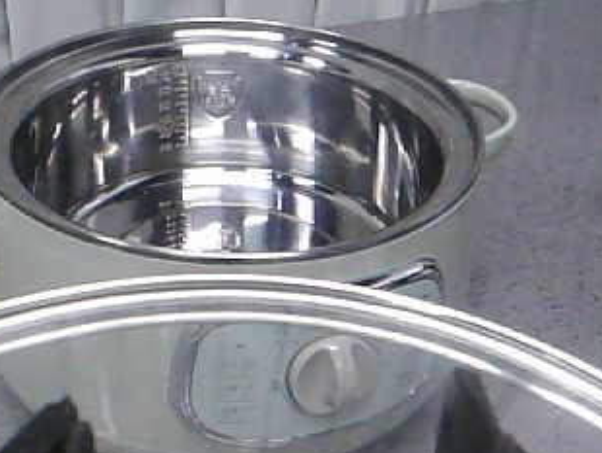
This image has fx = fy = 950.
Q: Point to the lid, then give the depth in millimeters. (Use 'can't see it' if it's out of view.)
A: (247, 428), 393 mm
